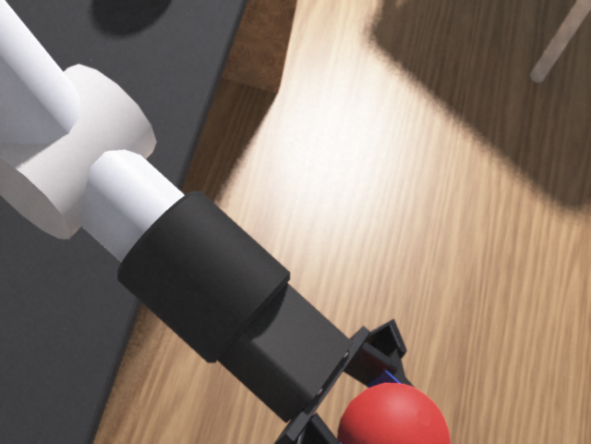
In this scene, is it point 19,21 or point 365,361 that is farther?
point 365,361

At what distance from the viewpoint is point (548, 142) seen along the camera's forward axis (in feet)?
5.378

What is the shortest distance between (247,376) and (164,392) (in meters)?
0.896

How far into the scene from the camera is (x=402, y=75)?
1664 mm

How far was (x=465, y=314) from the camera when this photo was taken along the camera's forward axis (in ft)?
4.792

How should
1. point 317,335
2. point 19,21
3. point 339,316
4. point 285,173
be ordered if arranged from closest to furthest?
point 19,21
point 317,335
point 339,316
point 285,173

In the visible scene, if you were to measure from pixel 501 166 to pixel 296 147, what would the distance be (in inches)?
15.29

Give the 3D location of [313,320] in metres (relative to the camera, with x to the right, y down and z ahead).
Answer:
(0.010, 0.057, 0.495)

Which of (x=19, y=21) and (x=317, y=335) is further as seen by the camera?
(x=317, y=335)

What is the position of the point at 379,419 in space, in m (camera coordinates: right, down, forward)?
(0.046, 0.107, 0.462)

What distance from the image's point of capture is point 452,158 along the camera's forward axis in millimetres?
1595

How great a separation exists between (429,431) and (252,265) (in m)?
0.132

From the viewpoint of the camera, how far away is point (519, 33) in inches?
68.85

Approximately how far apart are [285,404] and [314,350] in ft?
0.113

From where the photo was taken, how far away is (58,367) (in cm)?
60.0

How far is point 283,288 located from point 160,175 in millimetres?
97

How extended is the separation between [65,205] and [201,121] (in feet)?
0.853

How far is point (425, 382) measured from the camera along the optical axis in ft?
4.586

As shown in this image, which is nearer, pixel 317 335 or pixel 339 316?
pixel 317 335

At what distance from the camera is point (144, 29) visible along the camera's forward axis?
735 mm

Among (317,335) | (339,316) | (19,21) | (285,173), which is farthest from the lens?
(285,173)

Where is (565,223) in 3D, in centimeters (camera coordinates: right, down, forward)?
(49.6, 0.3, 156.6)

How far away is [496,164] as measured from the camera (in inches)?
63.08
